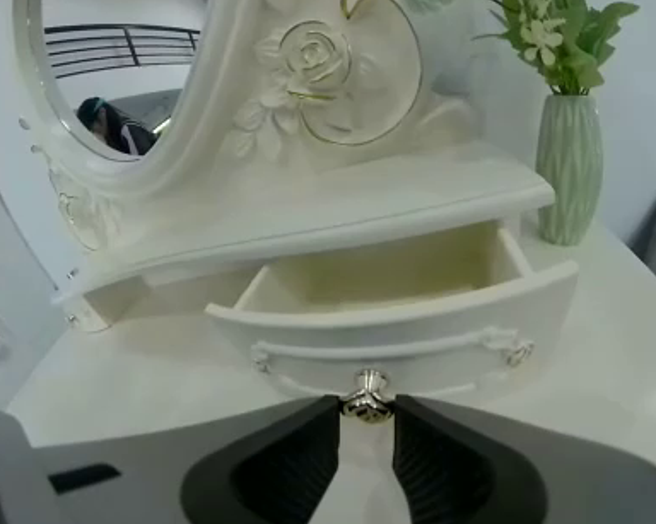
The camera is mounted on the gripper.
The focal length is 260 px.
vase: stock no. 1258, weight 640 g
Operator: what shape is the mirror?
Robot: Oval, partly cut off
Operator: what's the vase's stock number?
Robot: 1258
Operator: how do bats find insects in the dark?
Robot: Many bats use echolocation, making high-pitched calls and listening for the echoes.
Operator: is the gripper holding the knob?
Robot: Yes, it is.
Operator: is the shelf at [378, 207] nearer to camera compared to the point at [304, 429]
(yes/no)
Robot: No.
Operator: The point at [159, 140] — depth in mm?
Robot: Approx. 264 mm.
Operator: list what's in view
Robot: A white dresser with an open drawer, a mirror, a green vase with flowers and leaves, and black gripper fingers.
